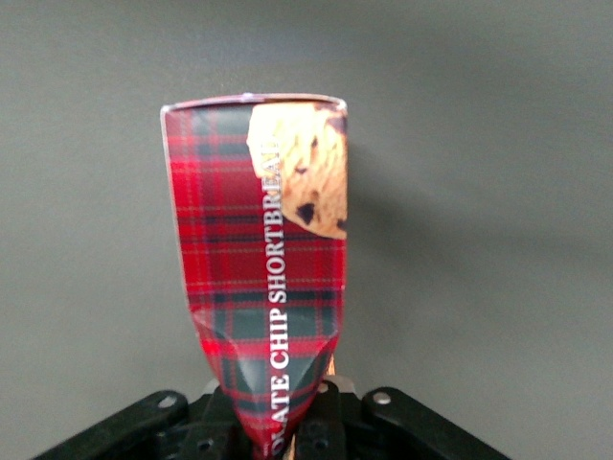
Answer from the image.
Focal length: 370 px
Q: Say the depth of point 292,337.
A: 9cm
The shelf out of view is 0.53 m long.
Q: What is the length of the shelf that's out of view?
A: 0.53 m
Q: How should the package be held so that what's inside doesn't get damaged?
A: Grip it gently but securely, since squeezing too hard could crush the packaging and break the contents.
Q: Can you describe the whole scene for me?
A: A red tartan package of chocolate chip shortbread, with a cookie pictured on it, is held upright between black gripper fingers at the bottom of the view. Behind it is a plain grey surface with a soft shadow to the right.
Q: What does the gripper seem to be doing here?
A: Holding up a packaged snack
